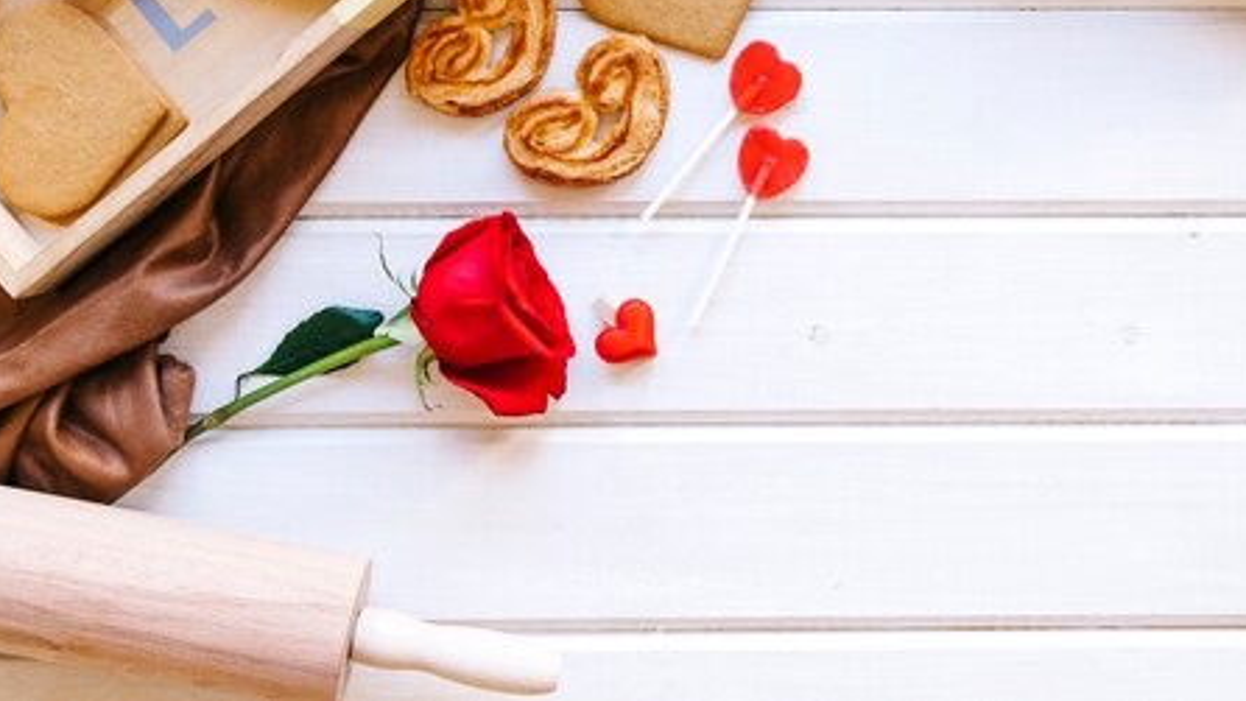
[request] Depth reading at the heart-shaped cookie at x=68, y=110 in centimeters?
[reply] 92.8
